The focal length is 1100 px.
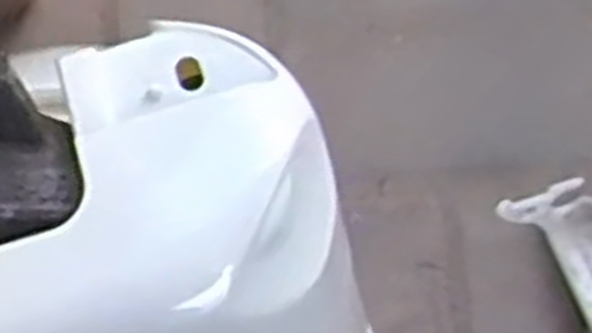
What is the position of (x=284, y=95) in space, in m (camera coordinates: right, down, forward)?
(-0.003, -0.018, 0.277)

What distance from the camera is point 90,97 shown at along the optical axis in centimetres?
27.6

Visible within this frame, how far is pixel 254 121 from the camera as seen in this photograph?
0.898 ft

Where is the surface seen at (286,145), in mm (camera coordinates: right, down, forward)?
(-2, -5, 270)

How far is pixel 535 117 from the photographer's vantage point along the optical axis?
0.64m

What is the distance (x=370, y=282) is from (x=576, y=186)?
0.13m

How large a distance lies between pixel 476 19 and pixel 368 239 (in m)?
0.15

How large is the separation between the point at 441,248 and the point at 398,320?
48 millimetres

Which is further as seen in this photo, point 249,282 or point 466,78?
point 466,78

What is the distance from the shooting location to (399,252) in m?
0.64

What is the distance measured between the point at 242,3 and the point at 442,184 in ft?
0.53

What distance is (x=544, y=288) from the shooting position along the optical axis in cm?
61.2

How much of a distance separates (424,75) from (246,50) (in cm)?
37.7

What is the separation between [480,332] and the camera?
0.61 meters

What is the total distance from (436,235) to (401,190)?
0.108 feet

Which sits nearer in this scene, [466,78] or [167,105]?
[167,105]

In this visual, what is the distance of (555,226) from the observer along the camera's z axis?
24.41 inches

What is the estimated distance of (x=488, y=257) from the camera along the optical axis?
0.62 meters

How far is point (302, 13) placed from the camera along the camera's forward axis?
661 mm

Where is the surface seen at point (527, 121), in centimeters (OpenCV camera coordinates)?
(13.5, -2.6, 64.3)

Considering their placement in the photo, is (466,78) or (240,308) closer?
(240,308)
